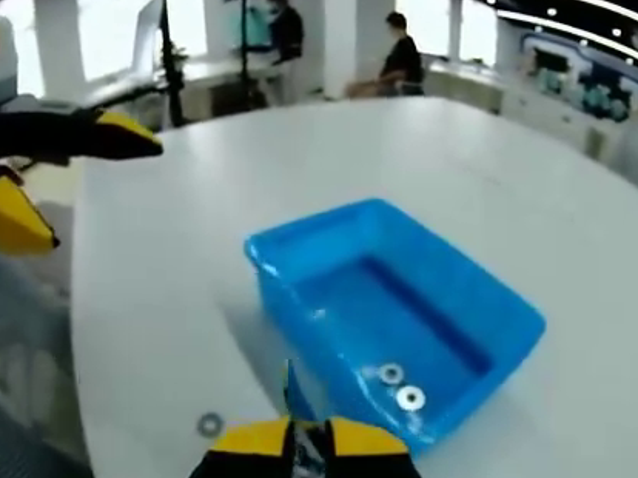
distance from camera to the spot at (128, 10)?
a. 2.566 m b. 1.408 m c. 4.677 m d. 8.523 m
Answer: a. 2.566 m
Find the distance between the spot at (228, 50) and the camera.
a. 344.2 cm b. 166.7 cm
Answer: a. 344.2 cm
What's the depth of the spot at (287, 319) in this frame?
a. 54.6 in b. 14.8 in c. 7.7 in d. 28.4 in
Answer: c. 7.7 in
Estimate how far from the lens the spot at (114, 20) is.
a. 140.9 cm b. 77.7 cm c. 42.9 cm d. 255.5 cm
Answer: d. 255.5 cm
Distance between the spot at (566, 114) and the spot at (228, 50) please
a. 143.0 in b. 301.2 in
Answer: a. 143.0 in
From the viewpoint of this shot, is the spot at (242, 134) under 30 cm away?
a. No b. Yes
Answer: a. No
